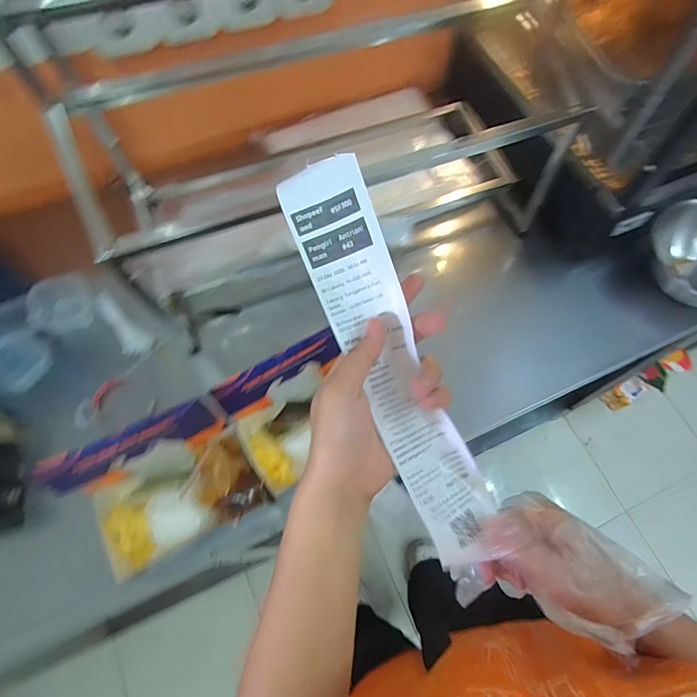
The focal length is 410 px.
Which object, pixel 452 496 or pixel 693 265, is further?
pixel 693 265

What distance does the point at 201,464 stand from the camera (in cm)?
50.0

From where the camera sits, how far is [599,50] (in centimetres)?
56.0

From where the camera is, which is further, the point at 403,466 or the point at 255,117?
the point at 255,117

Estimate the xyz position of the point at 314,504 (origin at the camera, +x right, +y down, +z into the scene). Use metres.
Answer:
(-0.021, 0.103, 0.264)

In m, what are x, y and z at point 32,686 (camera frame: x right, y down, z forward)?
(-0.841, 0.914, 1.118)

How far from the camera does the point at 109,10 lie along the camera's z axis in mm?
557

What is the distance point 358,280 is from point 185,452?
1.213 ft

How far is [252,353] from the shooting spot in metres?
0.66

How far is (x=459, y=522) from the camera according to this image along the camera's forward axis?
0.27 metres

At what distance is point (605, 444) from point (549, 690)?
5.310ft

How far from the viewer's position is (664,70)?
0.49 metres

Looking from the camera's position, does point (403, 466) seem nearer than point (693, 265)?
Yes

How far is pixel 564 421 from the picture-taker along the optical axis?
4.418ft

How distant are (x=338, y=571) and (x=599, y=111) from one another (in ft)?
2.23

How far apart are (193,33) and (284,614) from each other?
2.278ft

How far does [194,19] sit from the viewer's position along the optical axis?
59.3cm

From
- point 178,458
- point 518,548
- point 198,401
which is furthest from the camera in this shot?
point 178,458

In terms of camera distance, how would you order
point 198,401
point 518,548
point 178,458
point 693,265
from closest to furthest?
1. point 518,548
2. point 198,401
3. point 178,458
4. point 693,265

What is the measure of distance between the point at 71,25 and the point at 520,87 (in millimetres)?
616

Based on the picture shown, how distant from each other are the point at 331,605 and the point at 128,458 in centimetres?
29.4

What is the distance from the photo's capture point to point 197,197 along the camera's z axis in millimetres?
732

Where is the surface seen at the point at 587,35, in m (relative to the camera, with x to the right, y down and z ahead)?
(0.333, -0.427, 0.577)
